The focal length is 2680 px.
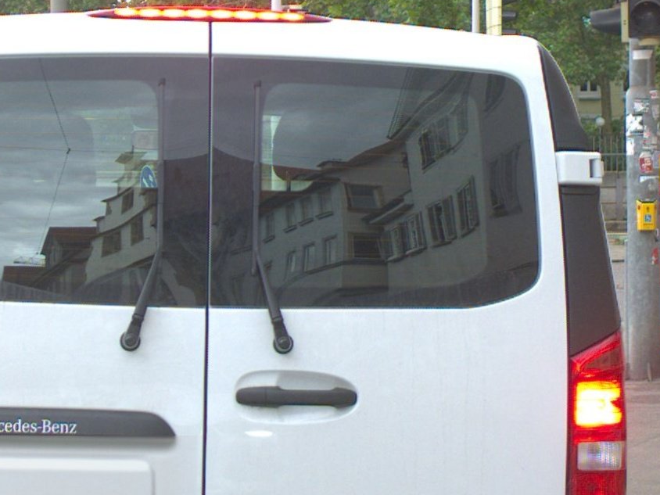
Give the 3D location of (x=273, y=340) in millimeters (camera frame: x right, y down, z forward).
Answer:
(-116, 188, 5447)

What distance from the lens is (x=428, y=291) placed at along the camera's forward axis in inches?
216

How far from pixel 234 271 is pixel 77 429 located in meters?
0.45

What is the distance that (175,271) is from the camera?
17.7 ft

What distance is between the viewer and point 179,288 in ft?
17.9

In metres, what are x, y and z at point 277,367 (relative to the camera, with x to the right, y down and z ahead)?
(-0.10, 0.24, 5.43)

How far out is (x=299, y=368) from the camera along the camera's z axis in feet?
17.9

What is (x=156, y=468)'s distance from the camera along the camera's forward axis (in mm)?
5465

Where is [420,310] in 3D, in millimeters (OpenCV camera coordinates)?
(186, 131, 5574)

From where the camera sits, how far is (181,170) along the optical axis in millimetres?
5427

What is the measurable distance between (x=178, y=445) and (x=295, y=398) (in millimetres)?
257

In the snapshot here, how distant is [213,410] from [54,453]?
1.10 ft

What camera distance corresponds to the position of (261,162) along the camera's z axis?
552cm

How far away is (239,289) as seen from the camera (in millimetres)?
5466

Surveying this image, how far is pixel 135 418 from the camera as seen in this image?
543 centimetres
